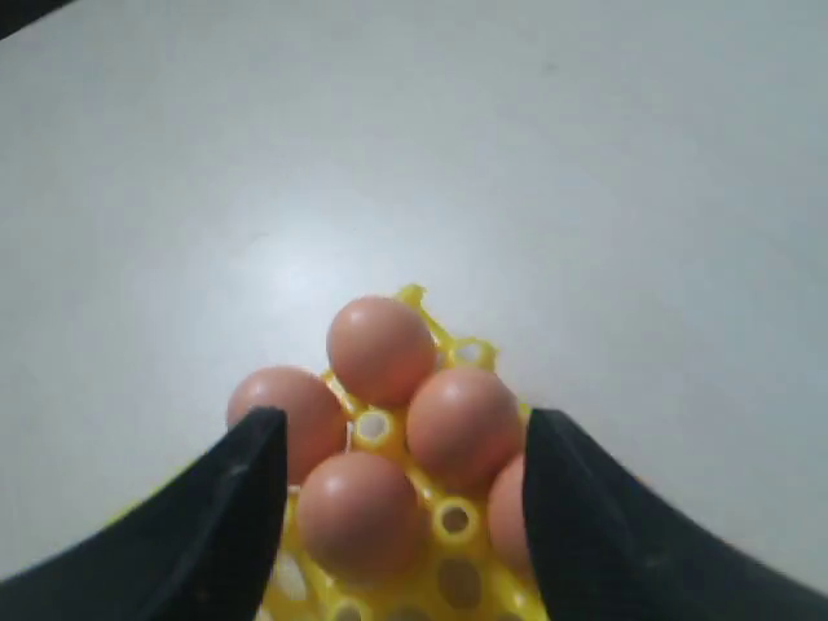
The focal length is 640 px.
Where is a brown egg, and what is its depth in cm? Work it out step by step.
Position in the image: (381, 343)
Edge pixels: (346, 389), (411, 309)
Size in pixels = sqrt((411 - 346)^2 + (389 - 309)^2) = 103 px
True size ≈ 4.2 cm
Depth = focal length * true size / size in pixels = 640 * 4.2 / 103 = 26.1 cm
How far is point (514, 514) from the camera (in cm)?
19.9
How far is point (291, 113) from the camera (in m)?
0.42
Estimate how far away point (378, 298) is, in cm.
24.9
